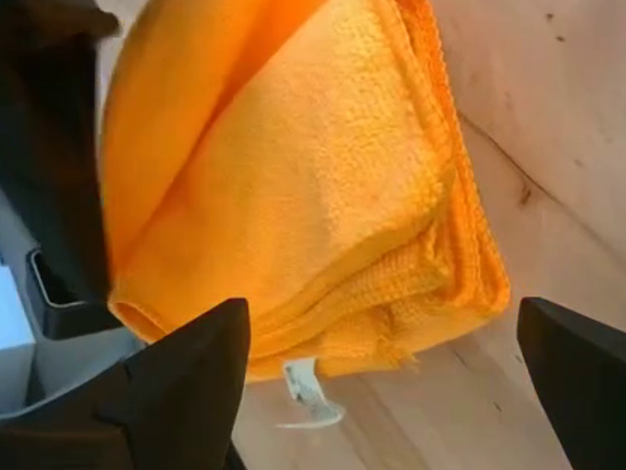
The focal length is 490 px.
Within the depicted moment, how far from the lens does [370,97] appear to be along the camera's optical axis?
0.121 m

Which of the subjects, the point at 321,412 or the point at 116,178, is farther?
the point at 321,412

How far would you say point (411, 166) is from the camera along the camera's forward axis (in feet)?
0.372

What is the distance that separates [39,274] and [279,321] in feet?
0.595

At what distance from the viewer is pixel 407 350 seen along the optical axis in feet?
0.438

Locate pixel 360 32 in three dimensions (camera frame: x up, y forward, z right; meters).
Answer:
(0.051, 0.122, 0.012)

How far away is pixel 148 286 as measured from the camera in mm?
162

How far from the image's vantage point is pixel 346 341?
0.137m

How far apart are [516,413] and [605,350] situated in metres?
0.063

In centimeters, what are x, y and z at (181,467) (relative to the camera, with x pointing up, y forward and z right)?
(-3.4, 7.2, -1.9)

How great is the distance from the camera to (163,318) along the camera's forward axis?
161mm

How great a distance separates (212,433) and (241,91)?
0.328 feet

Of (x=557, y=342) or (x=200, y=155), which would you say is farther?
(x=200, y=155)

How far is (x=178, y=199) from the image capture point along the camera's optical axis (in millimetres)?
163

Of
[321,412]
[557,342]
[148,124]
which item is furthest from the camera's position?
[321,412]

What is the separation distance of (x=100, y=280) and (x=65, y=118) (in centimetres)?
4.6

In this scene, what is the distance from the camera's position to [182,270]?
0.529 feet

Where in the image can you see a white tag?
(309, 390)
